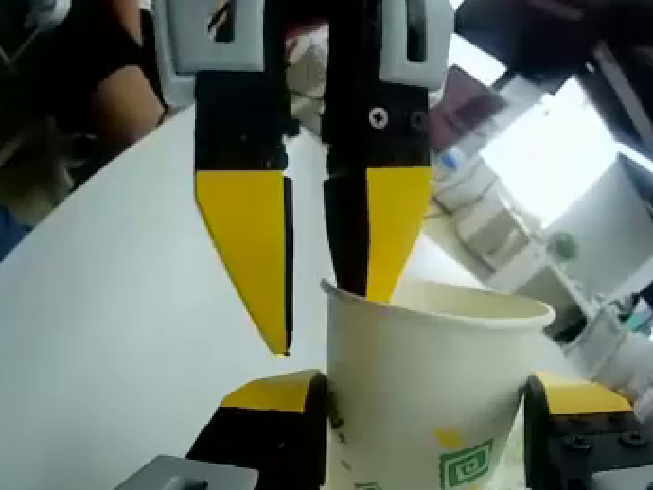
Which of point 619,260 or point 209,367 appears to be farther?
point 619,260

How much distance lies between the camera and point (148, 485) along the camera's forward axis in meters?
0.058

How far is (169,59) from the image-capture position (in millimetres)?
77

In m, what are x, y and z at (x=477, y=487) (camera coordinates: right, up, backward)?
(0.040, -0.074, -0.098)

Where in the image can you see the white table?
(76, 324)

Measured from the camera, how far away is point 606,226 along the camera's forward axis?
467.7 centimetres

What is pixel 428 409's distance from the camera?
0.087 m

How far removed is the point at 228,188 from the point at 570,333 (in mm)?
4225

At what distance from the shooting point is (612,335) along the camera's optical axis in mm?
1731

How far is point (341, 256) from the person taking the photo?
0.355 feet

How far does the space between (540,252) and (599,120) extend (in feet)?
7.270

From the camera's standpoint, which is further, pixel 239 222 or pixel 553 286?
pixel 553 286

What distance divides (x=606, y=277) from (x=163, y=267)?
640.8cm

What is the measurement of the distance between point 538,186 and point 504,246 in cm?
104.7

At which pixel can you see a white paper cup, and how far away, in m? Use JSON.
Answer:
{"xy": [432, 422], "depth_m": 0.088}

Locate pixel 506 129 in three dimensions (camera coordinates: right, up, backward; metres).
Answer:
(2.106, 1.365, -4.260)

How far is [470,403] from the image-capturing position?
0.286ft

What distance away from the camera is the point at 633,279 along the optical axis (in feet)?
16.160

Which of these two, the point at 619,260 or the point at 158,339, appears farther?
the point at 619,260
